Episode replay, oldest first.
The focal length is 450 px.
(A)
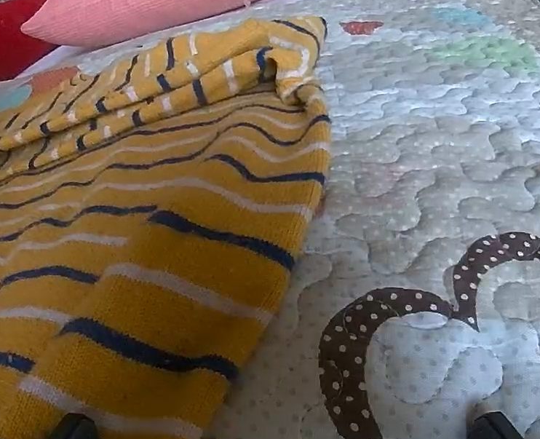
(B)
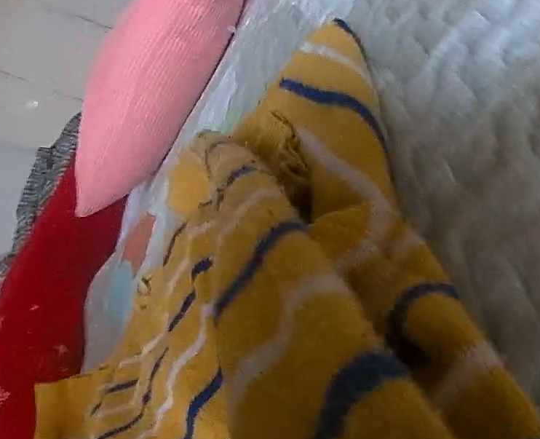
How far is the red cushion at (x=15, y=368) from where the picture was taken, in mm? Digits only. 566
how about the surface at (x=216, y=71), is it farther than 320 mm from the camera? yes
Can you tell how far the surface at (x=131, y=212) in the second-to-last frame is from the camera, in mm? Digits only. 176
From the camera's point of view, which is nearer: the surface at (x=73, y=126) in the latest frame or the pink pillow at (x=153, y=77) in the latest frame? pink pillow at (x=153, y=77) in the latest frame
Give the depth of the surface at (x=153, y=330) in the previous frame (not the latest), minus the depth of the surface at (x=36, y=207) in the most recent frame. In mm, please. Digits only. -1007
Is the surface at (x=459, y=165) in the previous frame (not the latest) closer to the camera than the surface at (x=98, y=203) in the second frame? yes
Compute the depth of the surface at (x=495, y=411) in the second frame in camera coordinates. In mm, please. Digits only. 65
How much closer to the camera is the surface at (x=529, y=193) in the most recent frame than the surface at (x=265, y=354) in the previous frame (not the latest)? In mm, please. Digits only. 27
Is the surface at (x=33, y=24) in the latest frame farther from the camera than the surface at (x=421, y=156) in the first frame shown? yes
